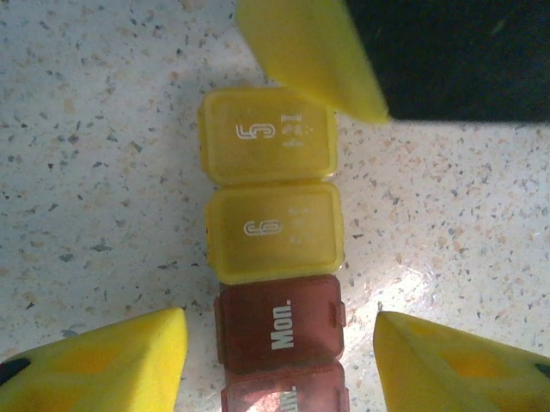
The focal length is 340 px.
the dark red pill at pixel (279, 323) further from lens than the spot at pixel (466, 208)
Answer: no
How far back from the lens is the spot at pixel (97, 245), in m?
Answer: 0.116 metres
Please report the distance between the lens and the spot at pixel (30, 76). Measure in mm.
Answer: 111 millimetres
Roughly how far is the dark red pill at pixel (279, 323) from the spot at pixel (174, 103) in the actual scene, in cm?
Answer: 8.3 centimetres
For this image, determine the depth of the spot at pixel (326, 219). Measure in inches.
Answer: 4.1 inches
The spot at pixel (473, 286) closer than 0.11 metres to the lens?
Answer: no
